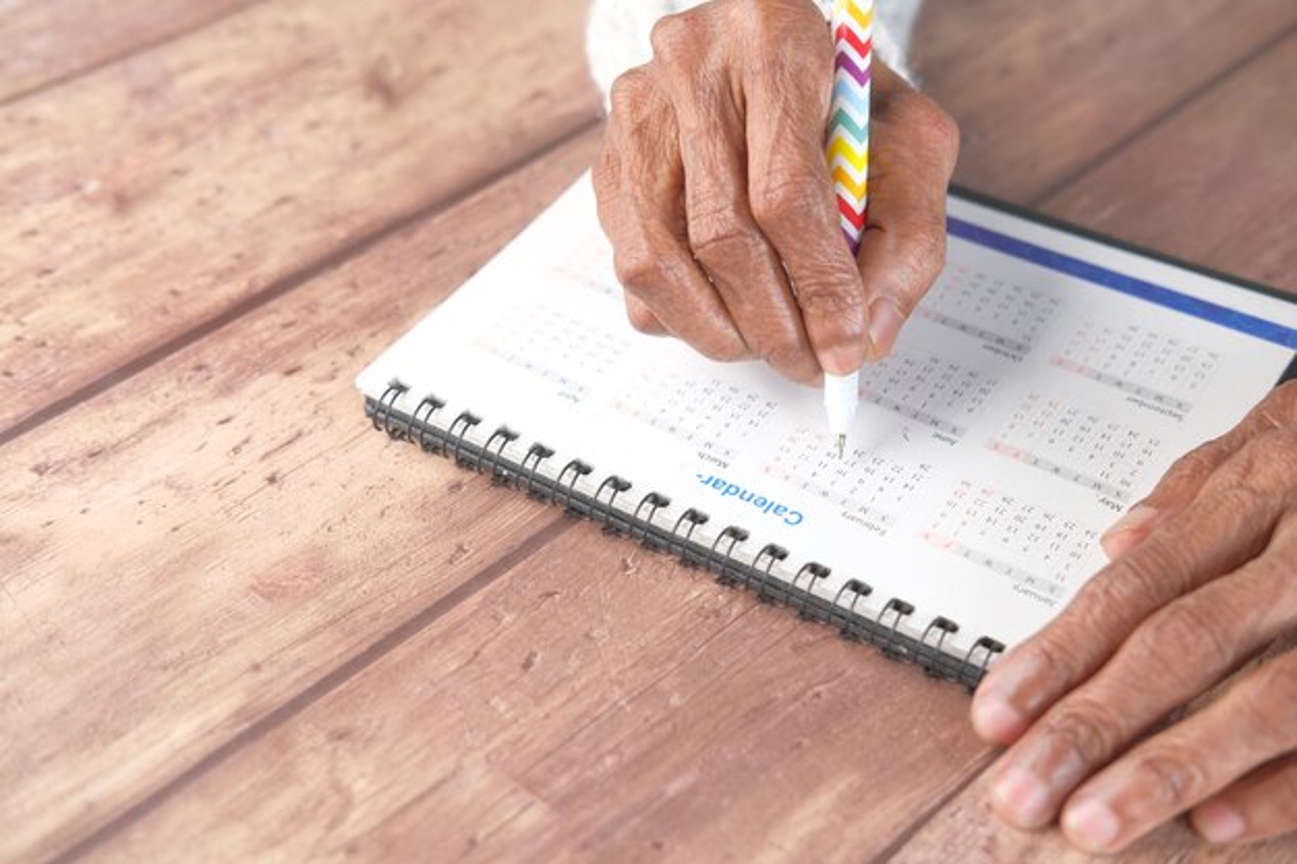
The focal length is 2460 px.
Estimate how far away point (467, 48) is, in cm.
70.1
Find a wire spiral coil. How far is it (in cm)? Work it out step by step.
Pixel: (682, 537)
Endpoints: (365, 400), (987, 668)
Apparent span = √((987 - 365)² + (668 - 400)²) = 677 px
Actual span ≈ 14.5 cm
Distance from the camera = focal length × actual span / apparent span = 2460 × 14.5 / 677 = 52.7 cm
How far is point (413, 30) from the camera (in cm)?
70.9
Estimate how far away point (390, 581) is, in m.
0.529
